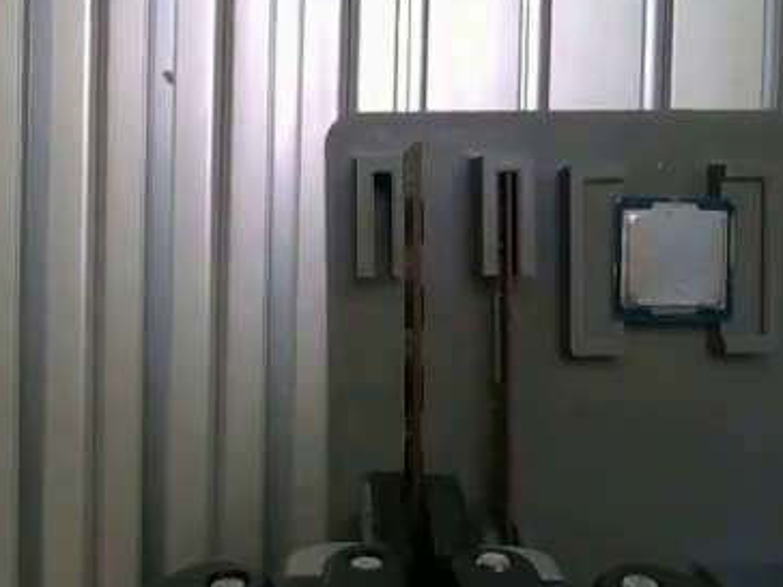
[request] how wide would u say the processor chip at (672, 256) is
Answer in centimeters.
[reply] 3.5 centimeters
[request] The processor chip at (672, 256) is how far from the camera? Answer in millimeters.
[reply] 252 millimeters
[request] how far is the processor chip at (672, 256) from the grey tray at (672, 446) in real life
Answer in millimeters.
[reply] 61 millimeters
